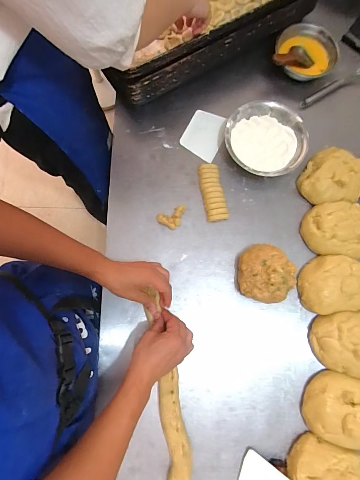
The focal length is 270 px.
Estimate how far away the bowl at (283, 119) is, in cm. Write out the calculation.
Endpoints: (224, 138), (309, 138)
Physical size ≈ 20.6 cm
Size in the image = 309 - 224 = 85 px
Distance = focal length · physical size / size in the image = 270 · 20.6 / 85 = 65.4 cm
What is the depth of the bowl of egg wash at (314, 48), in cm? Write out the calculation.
Endpoints: (274, 52), (339, 52)
Physical size ≈ 17.1 cm
Size in the image = 339 - 274 = 65 px
Distance = focal length · physical size / size in the image = 270 · 17.1 / 65 = 71.0 cm
